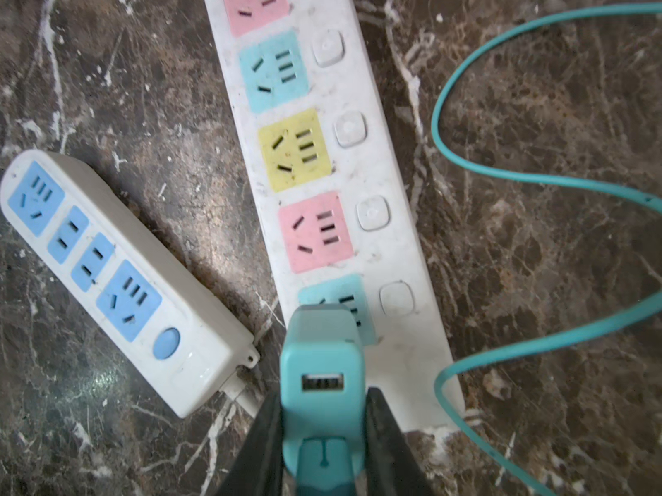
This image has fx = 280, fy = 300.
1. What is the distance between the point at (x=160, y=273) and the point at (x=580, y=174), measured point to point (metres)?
0.241 m
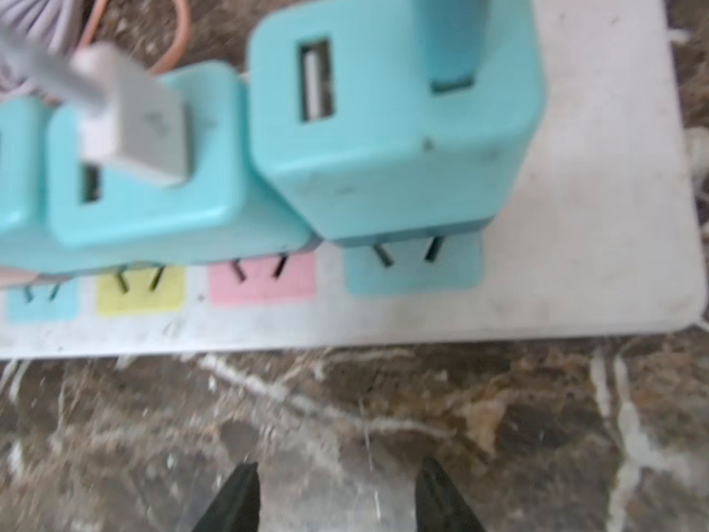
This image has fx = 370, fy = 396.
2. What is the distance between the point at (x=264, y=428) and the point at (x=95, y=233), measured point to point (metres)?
0.088 m
